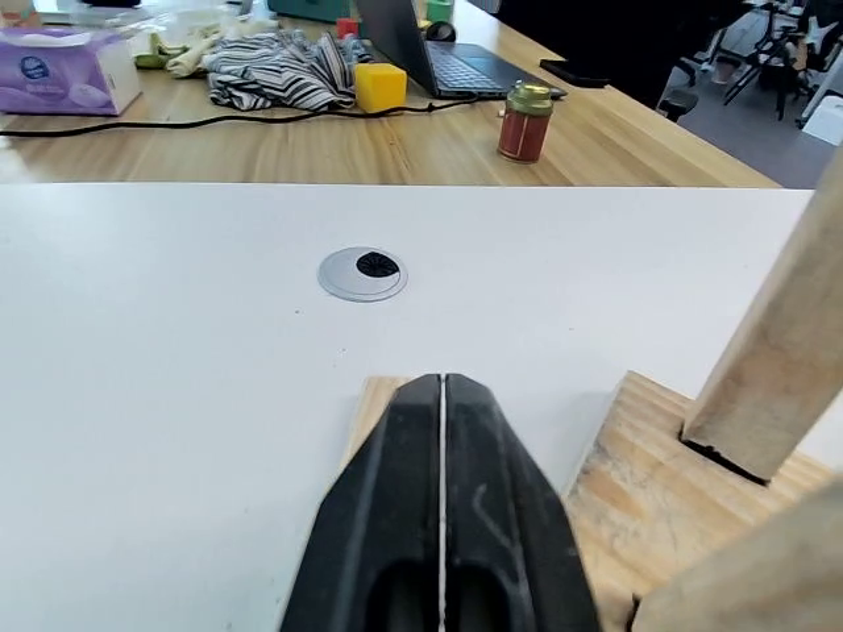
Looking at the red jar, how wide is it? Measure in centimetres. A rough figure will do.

About 5 centimeters, judging by the image.

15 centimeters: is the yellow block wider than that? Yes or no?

no

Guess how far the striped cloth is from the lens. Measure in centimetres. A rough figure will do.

Its depth is about 47 centimeters.

